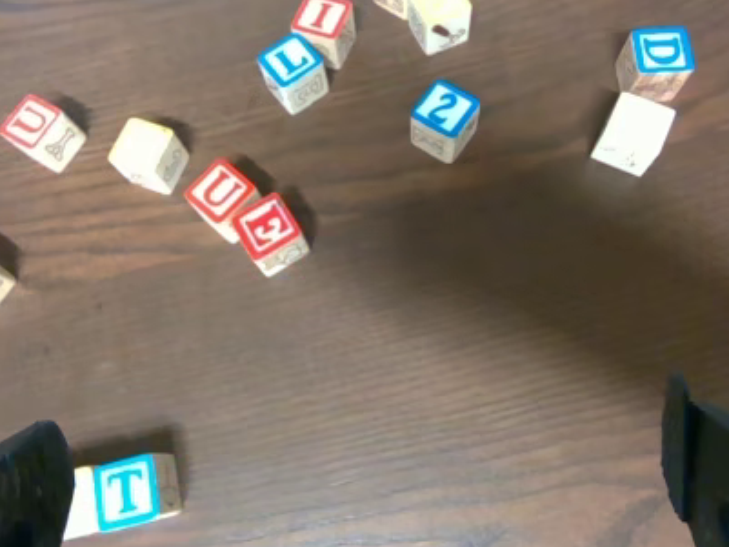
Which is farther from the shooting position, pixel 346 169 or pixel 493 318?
pixel 346 169

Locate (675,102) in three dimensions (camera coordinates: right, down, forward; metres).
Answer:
(0.188, -0.103, 0.353)

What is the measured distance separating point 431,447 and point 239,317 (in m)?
0.127

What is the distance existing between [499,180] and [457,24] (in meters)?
0.102

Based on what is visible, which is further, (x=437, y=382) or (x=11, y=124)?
(x=11, y=124)

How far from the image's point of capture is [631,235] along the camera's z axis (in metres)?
0.330

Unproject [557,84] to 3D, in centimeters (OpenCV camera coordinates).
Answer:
(12.0, -11.7, 36.3)

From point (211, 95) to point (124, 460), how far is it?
22.8 cm

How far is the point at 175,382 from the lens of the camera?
0.325m

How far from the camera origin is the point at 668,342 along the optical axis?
31.2 cm

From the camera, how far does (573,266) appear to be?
32.8 centimetres

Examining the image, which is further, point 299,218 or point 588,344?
point 299,218

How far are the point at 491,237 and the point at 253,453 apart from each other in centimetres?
17.6

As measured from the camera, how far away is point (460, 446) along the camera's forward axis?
1.000 ft

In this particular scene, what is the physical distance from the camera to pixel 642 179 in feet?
1.116

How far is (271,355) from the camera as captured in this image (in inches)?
12.83

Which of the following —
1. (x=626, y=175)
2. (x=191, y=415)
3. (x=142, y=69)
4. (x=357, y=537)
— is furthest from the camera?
(x=142, y=69)

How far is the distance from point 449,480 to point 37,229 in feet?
0.935

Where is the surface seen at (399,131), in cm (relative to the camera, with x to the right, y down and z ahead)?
(2.1, -8.7, 36.2)

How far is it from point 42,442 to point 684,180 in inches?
13.80

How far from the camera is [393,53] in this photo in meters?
0.379

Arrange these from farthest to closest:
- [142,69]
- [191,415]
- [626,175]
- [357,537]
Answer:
[142,69], [626,175], [191,415], [357,537]

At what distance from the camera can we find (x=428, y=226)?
1.120 ft
